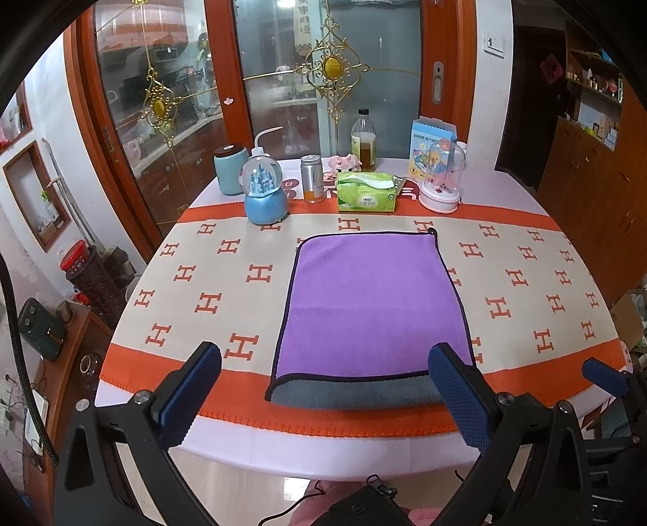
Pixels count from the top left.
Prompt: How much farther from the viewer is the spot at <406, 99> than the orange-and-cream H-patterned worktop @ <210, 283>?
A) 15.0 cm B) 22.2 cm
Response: B

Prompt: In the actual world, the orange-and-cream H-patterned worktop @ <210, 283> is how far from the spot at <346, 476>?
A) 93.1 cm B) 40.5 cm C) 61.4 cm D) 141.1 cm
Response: B

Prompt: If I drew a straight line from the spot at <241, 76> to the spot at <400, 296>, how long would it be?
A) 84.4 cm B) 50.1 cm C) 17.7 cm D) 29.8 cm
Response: A

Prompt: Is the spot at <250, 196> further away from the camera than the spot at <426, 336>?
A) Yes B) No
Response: A

